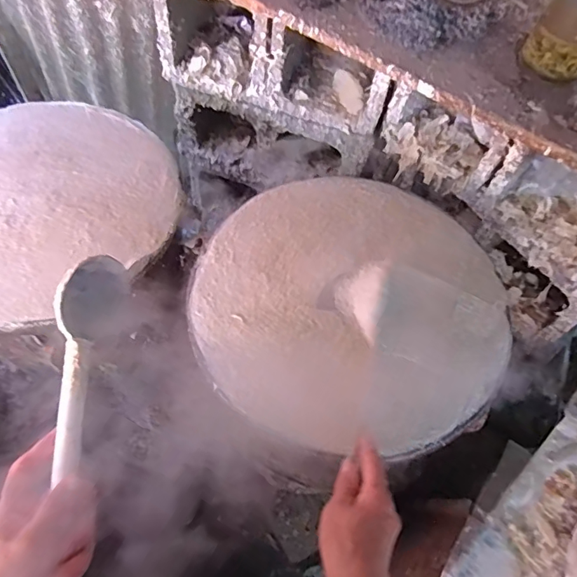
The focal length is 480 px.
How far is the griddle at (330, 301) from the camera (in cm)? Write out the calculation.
Edge pixels: (187, 320), (508, 320)
True span ≈ 39.1 cm
Span in the image = 508 - 187 = 321 px
Distance = focal length · true span / span in the image = 480 · 39.1 / 321 = 58.5 cm
